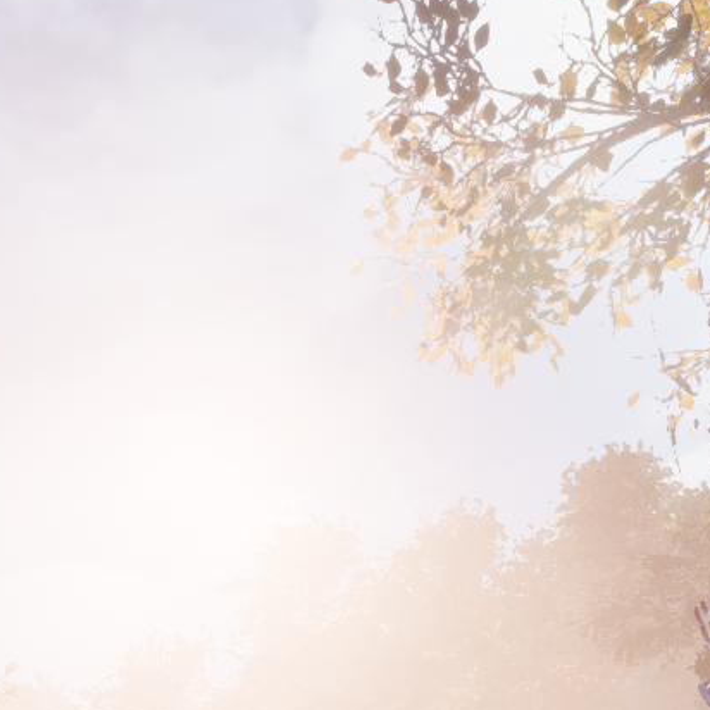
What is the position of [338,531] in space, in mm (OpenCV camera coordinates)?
(-1379, 22434, 70515)

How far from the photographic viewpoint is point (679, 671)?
192ft

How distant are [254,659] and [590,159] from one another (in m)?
56.8

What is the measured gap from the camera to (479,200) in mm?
19346

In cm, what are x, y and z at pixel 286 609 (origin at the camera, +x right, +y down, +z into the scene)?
(-750, 3062, 6753)

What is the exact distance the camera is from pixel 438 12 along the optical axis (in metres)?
16.5

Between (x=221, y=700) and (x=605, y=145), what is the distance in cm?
6429

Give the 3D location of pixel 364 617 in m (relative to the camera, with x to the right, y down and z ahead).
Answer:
(1.66, 29.70, 62.26)

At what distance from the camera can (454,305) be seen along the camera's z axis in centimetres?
2216

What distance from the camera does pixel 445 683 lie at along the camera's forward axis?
188 feet

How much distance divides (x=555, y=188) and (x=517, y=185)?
7.86 feet

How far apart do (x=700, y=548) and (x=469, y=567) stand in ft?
99.8

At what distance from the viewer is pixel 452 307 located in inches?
873

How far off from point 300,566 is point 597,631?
37586 millimetres

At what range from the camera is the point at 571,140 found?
1829cm

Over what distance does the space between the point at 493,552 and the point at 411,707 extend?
78.4ft

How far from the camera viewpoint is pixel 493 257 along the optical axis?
18.7 metres

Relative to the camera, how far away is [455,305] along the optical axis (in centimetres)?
2221
